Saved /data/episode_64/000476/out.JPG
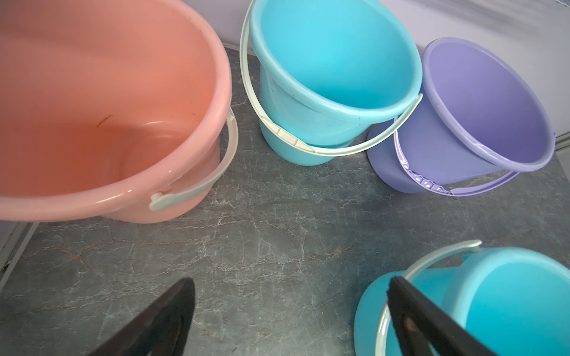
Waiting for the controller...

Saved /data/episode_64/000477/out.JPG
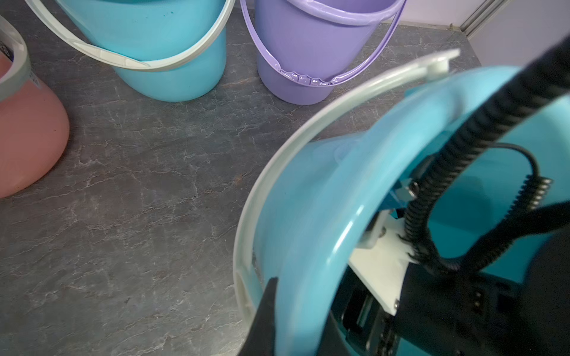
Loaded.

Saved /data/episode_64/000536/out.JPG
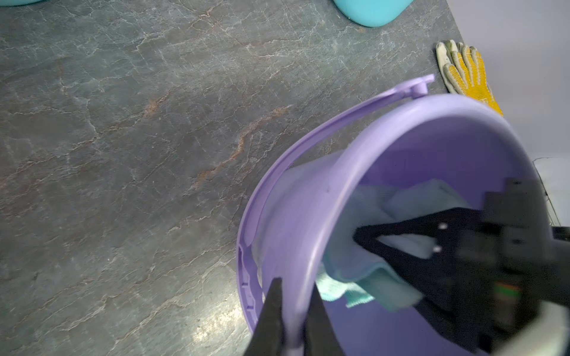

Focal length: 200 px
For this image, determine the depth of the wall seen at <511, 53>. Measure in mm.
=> 445 mm
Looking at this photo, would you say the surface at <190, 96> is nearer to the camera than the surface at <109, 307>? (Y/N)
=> N
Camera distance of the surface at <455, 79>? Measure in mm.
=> 432 mm
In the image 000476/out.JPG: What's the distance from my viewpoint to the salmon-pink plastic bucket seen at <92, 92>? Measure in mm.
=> 244 mm
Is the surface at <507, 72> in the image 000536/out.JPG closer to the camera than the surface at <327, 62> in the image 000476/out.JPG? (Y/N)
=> N
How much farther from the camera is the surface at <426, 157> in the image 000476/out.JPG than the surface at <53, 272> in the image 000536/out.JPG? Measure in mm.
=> 91 mm
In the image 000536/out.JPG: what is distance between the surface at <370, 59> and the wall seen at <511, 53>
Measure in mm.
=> 352 mm
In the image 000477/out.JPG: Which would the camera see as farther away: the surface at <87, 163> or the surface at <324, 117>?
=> the surface at <87, 163>
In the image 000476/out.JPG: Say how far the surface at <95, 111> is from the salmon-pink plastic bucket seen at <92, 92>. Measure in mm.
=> 25 mm
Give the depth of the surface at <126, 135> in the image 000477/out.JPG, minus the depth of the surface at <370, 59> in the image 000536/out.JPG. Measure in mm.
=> -76 mm
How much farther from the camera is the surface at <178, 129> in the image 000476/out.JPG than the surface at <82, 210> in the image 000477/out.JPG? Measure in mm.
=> 71 mm
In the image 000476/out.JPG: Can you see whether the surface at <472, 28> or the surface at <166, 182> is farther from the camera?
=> the surface at <472, 28>
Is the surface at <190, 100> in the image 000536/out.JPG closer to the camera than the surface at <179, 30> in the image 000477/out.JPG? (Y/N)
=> N
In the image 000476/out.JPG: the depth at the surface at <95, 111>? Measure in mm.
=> 258 mm
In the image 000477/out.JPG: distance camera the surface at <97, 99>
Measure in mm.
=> 310 mm
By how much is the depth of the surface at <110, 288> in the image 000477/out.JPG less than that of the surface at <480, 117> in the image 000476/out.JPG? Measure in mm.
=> 81 mm
